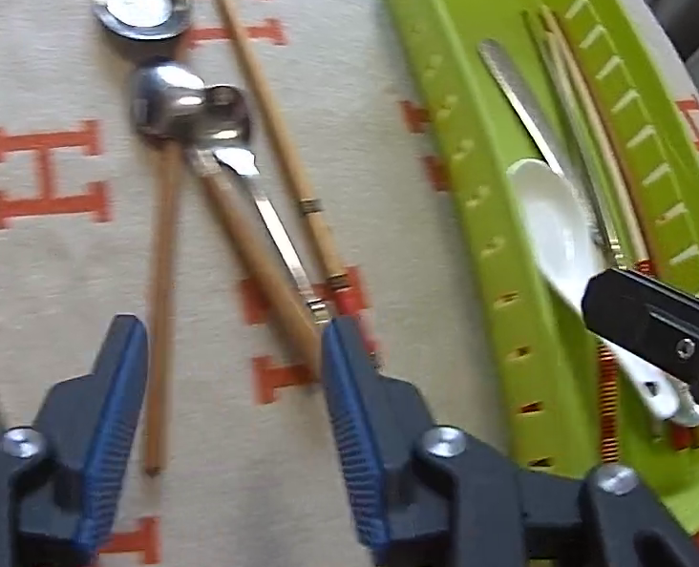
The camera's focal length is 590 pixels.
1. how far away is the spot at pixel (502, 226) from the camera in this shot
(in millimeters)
205 millimeters or so.
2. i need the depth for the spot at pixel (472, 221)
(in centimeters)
It's 22.8 centimeters away.
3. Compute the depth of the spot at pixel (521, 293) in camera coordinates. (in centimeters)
That's 19.7 centimeters.
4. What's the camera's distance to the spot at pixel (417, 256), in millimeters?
It's roughly 231 millimeters from the lens.
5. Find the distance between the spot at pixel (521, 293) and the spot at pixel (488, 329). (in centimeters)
Somewhere around 3.4 centimeters.
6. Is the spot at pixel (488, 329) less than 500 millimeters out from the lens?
Yes.
